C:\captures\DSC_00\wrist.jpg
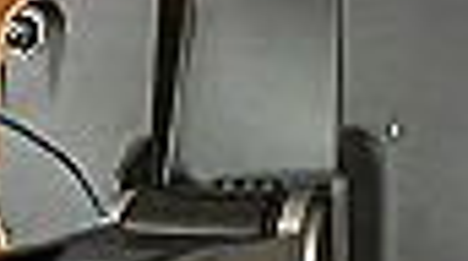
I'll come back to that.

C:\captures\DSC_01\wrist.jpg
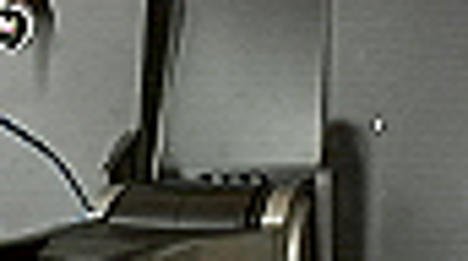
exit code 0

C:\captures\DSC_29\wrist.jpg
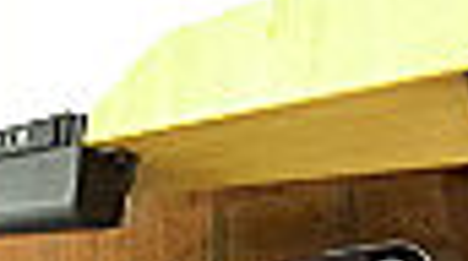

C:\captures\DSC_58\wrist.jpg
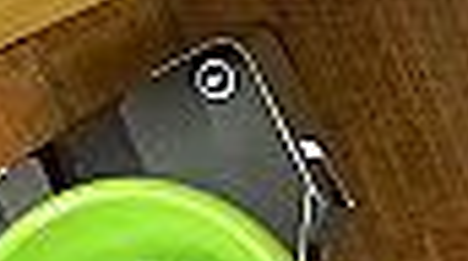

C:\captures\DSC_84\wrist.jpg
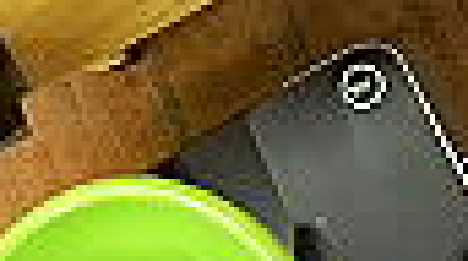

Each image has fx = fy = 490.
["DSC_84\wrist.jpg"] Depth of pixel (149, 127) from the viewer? Depth: 113.3 cm.
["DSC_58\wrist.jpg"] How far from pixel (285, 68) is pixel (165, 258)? Looks like 62.2 cm.
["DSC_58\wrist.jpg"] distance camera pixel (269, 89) The camera is 68.3 cm from pixel (269, 89).
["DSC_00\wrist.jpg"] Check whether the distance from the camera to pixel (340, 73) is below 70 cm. yes
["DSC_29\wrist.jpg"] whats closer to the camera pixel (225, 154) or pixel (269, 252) The nearer one is pixel (225, 154).
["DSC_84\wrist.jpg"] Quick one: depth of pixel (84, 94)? 121.9 cm from the camera.
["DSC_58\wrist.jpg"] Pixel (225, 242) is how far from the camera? Its depth is about 15.3 cm.
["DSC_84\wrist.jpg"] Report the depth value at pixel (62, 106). I'd say 126.2 cm.
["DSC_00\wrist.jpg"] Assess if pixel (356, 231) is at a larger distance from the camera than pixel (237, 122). no
